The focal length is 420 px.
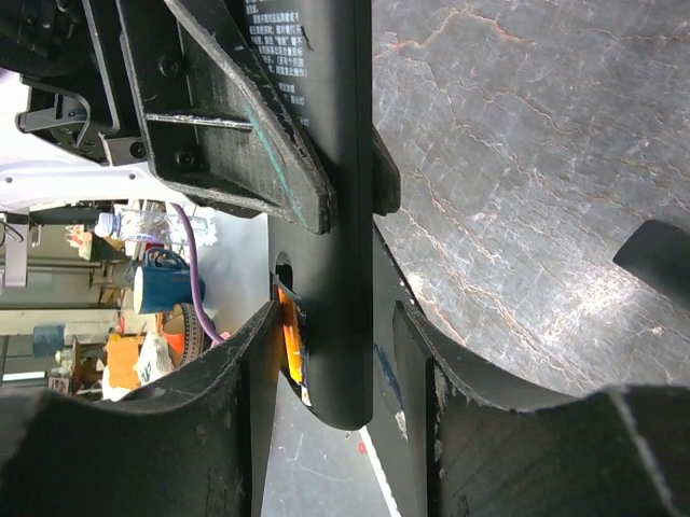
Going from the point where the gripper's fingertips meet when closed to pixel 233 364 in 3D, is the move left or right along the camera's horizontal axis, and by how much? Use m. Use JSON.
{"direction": "left", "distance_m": 0.021}

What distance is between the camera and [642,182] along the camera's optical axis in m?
0.214

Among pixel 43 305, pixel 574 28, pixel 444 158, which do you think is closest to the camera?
pixel 574 28

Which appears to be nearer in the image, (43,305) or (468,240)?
(468,240)

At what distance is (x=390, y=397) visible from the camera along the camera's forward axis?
1.161ft

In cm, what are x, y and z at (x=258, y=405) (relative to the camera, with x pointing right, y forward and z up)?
(-2.0, 9.8, -3.4)

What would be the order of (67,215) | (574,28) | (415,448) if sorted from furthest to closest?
(67,215) → (574,28) → (415,448)

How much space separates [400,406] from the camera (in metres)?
0.345

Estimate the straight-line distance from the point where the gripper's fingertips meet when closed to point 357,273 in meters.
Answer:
0.028

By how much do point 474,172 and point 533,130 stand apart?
48 millimetres

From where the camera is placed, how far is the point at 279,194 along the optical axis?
11.6cm

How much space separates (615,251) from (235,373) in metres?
0.218

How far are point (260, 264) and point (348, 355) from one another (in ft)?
1.553

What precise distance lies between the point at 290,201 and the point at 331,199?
0.041 feet

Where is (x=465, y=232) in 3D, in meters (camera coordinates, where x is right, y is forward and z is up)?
(0.089, 0.306, 0.020)

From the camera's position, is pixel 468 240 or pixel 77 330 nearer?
pixel 468 240

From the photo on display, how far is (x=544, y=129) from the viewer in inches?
10.23

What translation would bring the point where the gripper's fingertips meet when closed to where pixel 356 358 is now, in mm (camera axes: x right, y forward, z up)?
(7, -9, -15)

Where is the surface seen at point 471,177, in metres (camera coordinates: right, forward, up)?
(0.093, 0.305, 0.059)

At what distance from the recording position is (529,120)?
268 millimetres

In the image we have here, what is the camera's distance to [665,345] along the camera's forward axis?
0.202 meters

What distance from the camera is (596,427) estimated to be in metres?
0.037

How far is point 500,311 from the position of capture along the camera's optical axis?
278 millimetres

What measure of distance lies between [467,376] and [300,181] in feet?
0.198

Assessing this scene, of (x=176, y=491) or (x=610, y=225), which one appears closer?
(x=176, y=491)

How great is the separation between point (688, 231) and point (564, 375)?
0.322 ft

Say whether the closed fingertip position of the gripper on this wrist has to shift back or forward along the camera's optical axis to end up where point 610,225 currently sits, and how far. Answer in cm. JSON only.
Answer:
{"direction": "forward", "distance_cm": 7.6}
